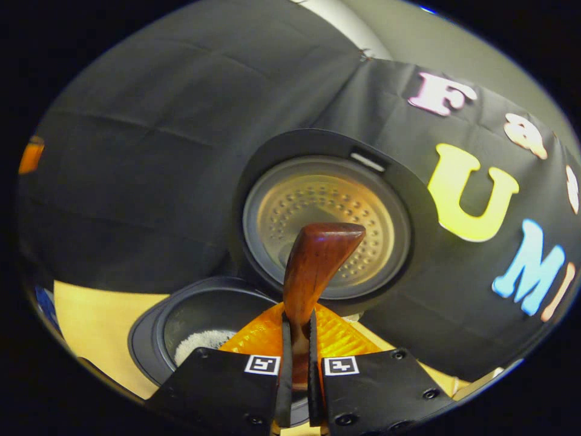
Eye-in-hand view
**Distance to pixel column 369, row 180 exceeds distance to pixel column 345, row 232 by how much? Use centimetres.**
roughly 6.6 cm

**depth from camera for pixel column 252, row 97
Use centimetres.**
roughly 58.3 cm

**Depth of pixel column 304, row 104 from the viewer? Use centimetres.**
roughly 72.9 cm

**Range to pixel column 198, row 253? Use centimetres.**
roughly 73.4 cm

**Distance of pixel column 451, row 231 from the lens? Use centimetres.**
roughly 45.6 cm

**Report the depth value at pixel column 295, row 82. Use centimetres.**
roughly 64.4 cm

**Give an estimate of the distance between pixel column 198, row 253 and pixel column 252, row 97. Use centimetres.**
roughly 73.2 cm

